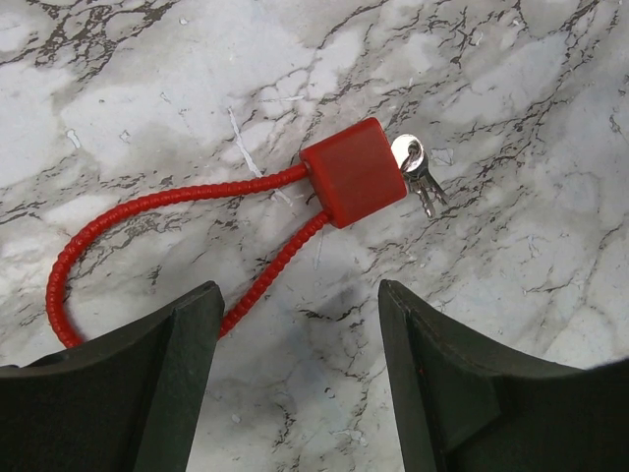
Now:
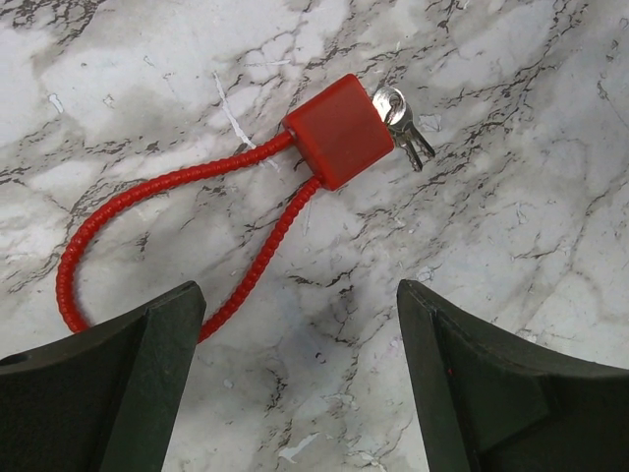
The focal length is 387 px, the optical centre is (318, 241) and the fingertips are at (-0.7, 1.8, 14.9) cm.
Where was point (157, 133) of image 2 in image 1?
[171, 167]
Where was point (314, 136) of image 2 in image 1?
[328, 172]
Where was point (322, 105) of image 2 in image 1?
[339, 145]
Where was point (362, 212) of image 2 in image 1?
[373, 246]
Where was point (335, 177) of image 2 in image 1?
[346, 215]
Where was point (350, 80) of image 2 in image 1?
[370, 124]
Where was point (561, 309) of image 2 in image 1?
[575, 344]
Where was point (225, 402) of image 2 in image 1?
[233, 437]
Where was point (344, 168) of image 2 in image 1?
[355, 207]
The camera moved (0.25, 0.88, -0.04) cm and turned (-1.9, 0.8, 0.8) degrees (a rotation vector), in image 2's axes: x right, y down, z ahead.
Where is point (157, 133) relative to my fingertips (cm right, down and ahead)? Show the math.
Same point in image 1: (171, 167)
Lens distortion: small
Without the rotation = (171, 167) rotated by (1.9, -0.8, -0.8) degrees = (163, 155)
Shift in y = 155 - 133 = 22 px
Pixels from centre = 155 - 241 = -86 px
Depth = (focal length * move down - pixels from centre * move ahead) / shift = (387 * 0.88 - (-86) * (-0.04)) / 22 = (340.56 - 3.44) / 22 = 337.12 / 22 = 15.3 cm
Right of the camera = (x - centre x) * depth / focal length = (157 - 318) * 15.3 / 387 = -6.4 cm
Down from the camera = (y - centre y) * depth / focal length = (133 - 241) * 15.3 / 387 = -4.3 cm
Offset = (right, down, depth) - fingertips = (-6.4, -4.3, 15.3) - (-0.7, 1.8, 14.9) = (-5.7, -6.1, 0.4) cm
If I closed now, would that point be between the fingertips? no
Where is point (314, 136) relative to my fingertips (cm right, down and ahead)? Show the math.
Same point in image 1: (328, 172)
Lens distortion: small
Without the rotation = (328, 172) rotated by (1.9, -0.8, -0.8) degrees = (322, 159)
Shift in y = 159 - 136 = 23 px
Pixels from centre = 159 - 241 = -82 px
Depth = (focal length * move down - pixels from centre * move ahead) / shift = (387 * 0.88 - (-82) * (-0.04)) / 23 = (340.56 - 3.28) / 23 = 337.28 / 23 = 14.7 cm
Right of the camera = (x - centre x) * depth / focal length = (314 - 318) * 14.7 / 387 = -0.2 cm
Down from the camera = (y - centre y) * depth / focal length = (136 - 241) * 14.7 / 387 = -4.0 cm
Offset = (right, down, depth) - fingertips = (-0.2, -4.0, 14.7) - (-0.7, 1.8, 14.9) = (0.5, -5.8, -0.2) cm
If I closed now, would that point be between the fingertips? no
